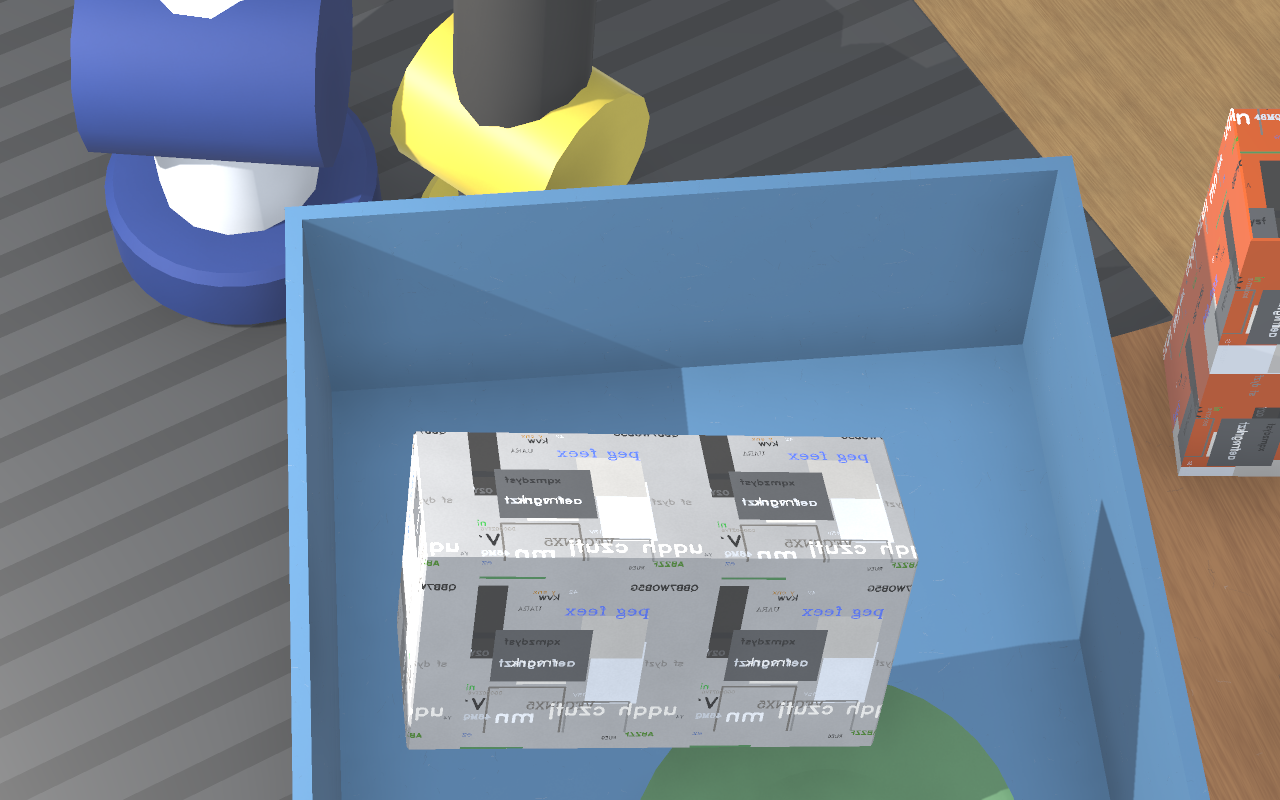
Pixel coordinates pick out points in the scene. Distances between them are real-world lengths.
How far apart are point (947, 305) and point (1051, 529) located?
0.10 m

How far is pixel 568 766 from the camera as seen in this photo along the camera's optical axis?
3.399 feet

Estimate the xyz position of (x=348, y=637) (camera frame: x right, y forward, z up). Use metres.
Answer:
(-0.113, 1.066, -0.092)

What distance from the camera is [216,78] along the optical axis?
1.05 meters

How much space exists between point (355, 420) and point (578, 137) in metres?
0.16

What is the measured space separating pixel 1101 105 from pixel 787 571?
147.3 cm

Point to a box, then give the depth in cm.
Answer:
[649, 590], 91.6 cm

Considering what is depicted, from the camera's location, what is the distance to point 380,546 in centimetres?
108.9

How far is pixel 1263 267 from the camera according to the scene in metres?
0.99

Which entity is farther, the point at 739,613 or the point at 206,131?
the point at 206,131

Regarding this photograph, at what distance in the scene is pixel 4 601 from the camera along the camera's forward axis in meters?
1.08

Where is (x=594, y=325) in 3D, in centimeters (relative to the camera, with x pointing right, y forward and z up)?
(-1.8, 110.5, 3.0)

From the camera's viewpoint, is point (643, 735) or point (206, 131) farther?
point (206, 131)

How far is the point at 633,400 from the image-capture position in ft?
3.70

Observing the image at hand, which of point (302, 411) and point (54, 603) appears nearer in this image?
point (302, 411)

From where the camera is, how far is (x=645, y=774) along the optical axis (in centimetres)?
103.4

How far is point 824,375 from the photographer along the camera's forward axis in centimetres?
113.4

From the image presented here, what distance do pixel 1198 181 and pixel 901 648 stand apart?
4.240ft
